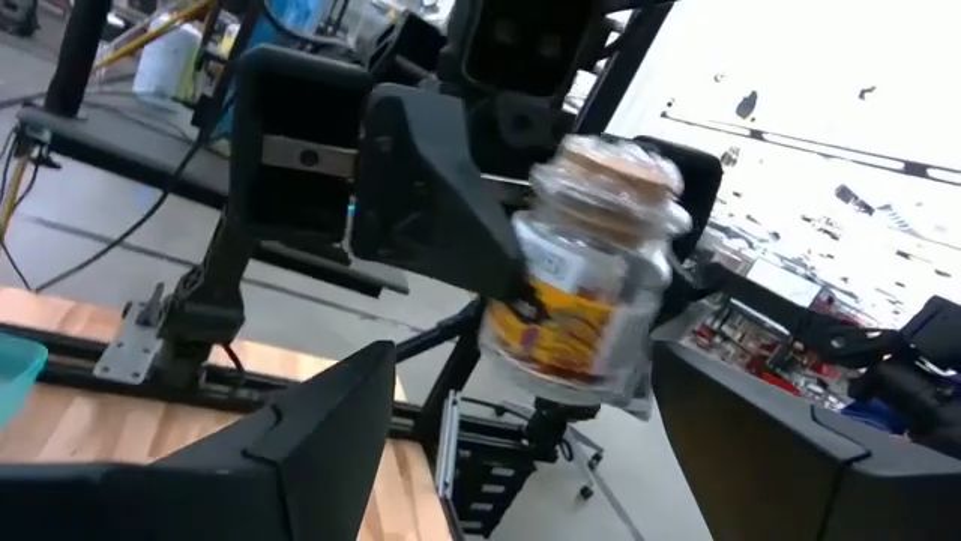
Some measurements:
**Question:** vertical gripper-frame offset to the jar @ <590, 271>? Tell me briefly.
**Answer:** 20 millimetres up.

